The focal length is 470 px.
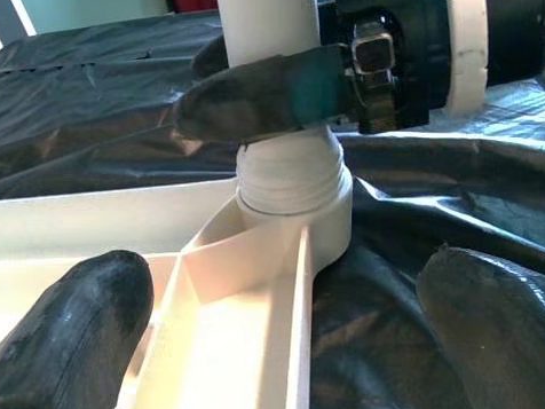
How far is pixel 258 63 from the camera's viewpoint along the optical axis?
0.159 m

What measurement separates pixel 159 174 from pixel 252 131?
0.137 metres

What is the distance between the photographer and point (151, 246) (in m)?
0.231

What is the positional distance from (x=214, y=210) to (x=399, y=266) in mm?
88

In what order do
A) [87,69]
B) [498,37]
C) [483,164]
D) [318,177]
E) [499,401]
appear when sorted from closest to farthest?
[499,401]
[498,37]
[318,177]
[483,164]
[87,69]

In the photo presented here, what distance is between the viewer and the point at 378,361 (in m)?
0.172

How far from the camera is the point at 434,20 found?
0.151m

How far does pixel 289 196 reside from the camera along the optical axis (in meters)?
0.192

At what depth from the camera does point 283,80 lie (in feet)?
0.517

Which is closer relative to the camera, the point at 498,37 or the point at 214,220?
the point at 498,37

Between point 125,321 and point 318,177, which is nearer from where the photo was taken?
point 125,321

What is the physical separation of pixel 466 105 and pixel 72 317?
146mm

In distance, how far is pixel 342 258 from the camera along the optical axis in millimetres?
216

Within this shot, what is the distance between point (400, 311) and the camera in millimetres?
188

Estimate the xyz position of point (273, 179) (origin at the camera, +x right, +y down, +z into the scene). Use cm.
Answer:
(0.0, -1.0, 19.1)

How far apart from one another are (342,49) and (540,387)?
0.394ft

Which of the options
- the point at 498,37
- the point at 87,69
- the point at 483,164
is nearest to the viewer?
the point at 498,37

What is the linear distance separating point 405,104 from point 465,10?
0.033 m

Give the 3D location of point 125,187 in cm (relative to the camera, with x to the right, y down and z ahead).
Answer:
(-9.2, -1.0, 28.7)

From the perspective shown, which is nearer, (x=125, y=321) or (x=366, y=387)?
(x=125, y=321)

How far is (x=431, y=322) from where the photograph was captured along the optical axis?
0.101 m

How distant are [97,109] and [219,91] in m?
0.258

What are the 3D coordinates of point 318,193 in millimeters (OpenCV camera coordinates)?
(19, -4, 193)
